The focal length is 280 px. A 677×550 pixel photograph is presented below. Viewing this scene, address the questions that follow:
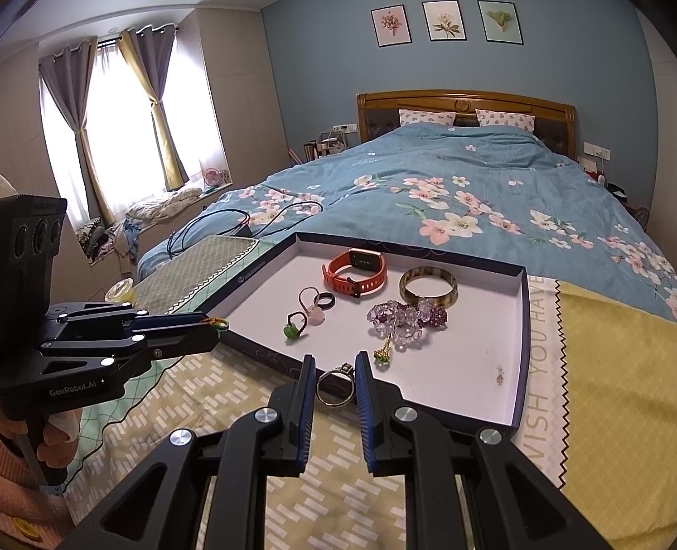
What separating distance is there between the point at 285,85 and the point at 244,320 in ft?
9.787

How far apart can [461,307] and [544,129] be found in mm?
2050

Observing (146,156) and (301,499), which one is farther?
(146,156)

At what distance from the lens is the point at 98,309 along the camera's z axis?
143mm

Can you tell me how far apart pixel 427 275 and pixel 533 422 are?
199 mm

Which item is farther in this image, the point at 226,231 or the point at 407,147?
the point at 407,147

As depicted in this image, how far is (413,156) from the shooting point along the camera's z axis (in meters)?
1.080

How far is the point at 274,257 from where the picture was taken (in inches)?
14.11

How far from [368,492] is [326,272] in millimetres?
225

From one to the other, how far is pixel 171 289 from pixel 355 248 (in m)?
0.282

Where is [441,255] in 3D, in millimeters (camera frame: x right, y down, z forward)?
(114, -22, 295)

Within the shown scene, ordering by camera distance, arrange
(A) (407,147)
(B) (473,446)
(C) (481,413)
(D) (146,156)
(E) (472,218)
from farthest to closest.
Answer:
(D) (146,156)
(A) (407,147)
(E) (472,218)
(C) (481,413)
(B) (473,446)

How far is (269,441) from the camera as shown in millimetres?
69

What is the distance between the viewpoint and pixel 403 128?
5.903 feet

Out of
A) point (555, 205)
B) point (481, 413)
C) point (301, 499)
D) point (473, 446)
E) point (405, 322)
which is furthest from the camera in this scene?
point (555, 205)

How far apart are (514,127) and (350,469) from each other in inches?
80.53

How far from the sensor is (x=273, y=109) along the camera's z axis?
8.242ft

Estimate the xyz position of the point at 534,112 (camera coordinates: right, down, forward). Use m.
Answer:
(1.413, -1.209, 1.375)

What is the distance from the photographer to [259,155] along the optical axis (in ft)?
8.315

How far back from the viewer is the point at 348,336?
0.812ft

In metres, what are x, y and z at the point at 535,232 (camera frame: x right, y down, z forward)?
(0.482, -0.114, 0.552)

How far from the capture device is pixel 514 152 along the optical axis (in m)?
1.276
